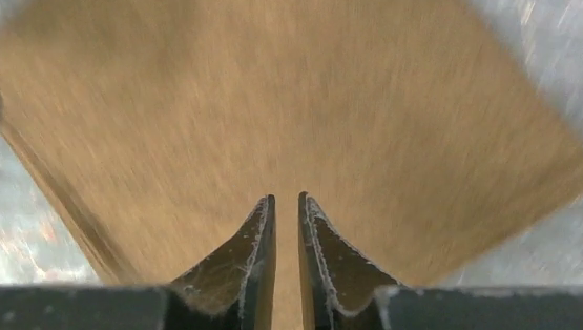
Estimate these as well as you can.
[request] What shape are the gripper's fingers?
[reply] Narrow and tapered
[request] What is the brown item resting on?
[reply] The brown item is resting on a mottled grey surface.
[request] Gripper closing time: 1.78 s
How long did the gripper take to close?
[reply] The gripper took 1.78 s to close.
[request] How far off is point (x=295, y=116) from point (x=286, y=35)? [centimeters] Reply in plain English.
[reply] The direct distance between point (x=286, y=35) and point (x=295, y=116) works out to 4.1cm.
[request] Estimate depth: the spot at (x=270, y=89). [centimeters] Reply in plain English.
[reply] The image puts the spot at (x=270, y=89) at a depth of 23.3cm.
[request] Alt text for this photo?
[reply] A dark two-fingered gripper over a blurry, flat brown item on a grey surface.
[request] What's the length of the vector from point (x=229, y=292) to the spot at (x=270, y=89)? [centimeters] Reply in plain English.
[reply] The direct distance between point (x=229, y=292) and the spot at (x=270, y=89) works out to 16.9cm.
[request] So is point (x=295, y=116) further from the camera than 10cm, would you say? (Y/N)
[reply] Y.
